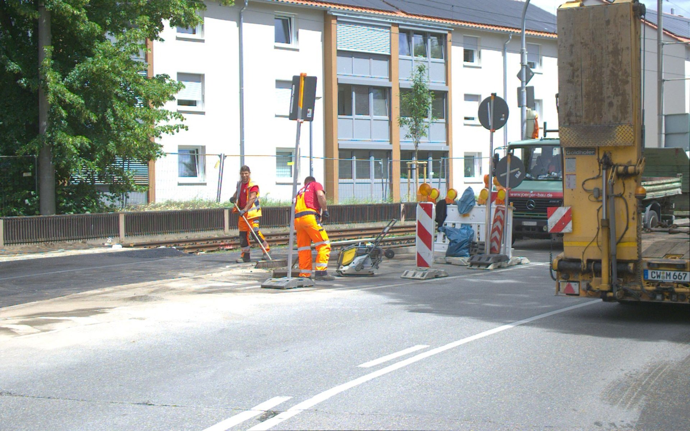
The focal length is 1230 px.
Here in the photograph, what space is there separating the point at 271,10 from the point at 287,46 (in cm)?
152

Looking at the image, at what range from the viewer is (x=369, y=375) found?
978 centimetres

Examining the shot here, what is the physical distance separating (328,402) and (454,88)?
150 feet

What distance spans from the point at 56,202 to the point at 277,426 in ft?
78.1

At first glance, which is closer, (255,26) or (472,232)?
(472,232)

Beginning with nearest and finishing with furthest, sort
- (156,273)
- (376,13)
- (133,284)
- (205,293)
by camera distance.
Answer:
(205,293) < (133,284) < (156,273) < (376,13)

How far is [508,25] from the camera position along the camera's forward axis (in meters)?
56.8

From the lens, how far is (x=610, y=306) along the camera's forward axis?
13.0 metres

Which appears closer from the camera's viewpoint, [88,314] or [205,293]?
[88,314]

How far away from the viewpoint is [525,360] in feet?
35.2

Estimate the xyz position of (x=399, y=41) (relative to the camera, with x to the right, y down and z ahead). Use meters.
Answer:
(2.35, -7.02, 51.18)

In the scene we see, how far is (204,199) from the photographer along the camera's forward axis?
36687 millimetres

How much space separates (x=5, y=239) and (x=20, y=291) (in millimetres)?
9932

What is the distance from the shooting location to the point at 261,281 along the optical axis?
1822 cm

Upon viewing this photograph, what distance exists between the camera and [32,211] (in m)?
30.7

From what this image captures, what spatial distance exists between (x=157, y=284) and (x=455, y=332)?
234 inches

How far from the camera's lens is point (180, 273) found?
1933 centimetres

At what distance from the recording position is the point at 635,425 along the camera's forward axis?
26.2ft

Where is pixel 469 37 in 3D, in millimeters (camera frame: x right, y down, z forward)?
(5676, -7721, 55014)

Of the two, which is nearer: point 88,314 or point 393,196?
point 88,314

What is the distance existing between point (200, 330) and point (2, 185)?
66.3 feet

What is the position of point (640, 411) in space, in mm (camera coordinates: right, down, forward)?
(2053, 1369, 8476)

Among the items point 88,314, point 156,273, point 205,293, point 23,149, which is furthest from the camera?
point 23,149
